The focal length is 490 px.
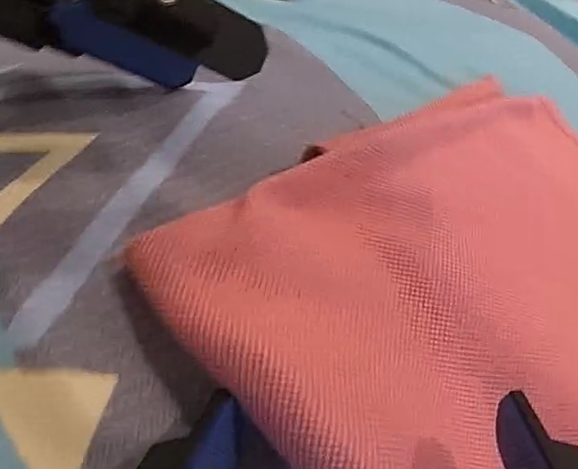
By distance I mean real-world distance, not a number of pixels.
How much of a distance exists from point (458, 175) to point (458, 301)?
5.6cm

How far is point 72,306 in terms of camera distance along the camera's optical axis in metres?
0.12

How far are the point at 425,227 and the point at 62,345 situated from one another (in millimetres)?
112

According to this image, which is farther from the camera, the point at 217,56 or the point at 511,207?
the point at 511,207

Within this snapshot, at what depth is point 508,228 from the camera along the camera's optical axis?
0.17 meters

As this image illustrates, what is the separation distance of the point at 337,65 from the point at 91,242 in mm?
146

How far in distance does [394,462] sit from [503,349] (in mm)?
57

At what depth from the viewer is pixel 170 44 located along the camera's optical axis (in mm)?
119

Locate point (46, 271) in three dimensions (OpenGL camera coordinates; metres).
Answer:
(-0.066, -0.009, -0.121)

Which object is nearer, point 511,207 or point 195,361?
point 195,361

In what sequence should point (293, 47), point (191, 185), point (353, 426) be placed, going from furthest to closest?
point (293, 47) → point (191, 185) → point (353, 426)

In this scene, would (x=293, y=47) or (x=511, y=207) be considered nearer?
(x=511, y=207)

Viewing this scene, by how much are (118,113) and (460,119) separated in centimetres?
13.7

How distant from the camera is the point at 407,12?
340 mm

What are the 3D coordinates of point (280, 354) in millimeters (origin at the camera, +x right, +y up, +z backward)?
(-2, -27, -109)

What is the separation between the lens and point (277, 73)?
0.21 meters

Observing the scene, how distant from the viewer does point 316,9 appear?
27.5 centimetres

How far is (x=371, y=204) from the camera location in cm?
15.0

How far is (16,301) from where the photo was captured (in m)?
0.11

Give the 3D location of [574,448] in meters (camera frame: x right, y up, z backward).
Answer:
(0.054, -0.041, -0.076)

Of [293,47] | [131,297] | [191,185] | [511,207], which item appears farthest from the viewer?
[293,47]

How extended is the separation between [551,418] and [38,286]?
15.6cm

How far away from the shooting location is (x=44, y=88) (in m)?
0.17
